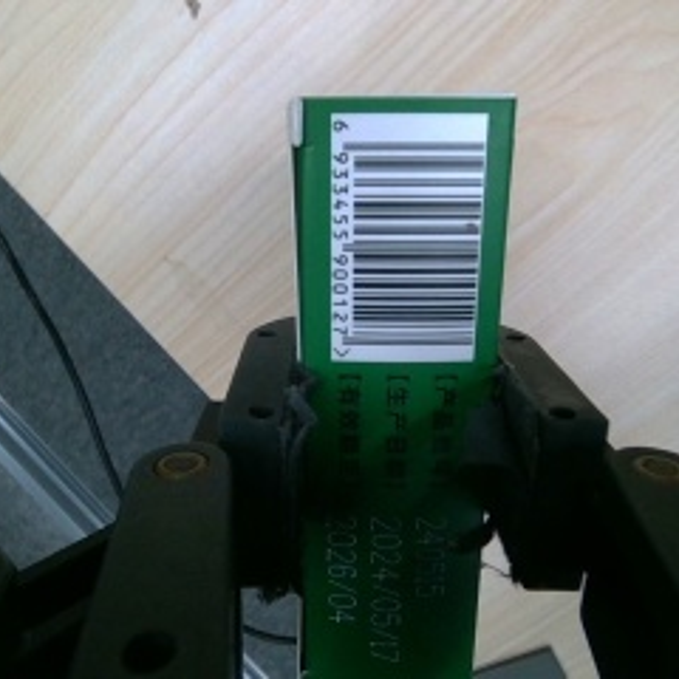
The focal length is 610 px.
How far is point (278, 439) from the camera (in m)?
0.077
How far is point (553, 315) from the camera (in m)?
0.244
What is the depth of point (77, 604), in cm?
6.6
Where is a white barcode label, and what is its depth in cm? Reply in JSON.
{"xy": [405, 157], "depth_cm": 8.2}
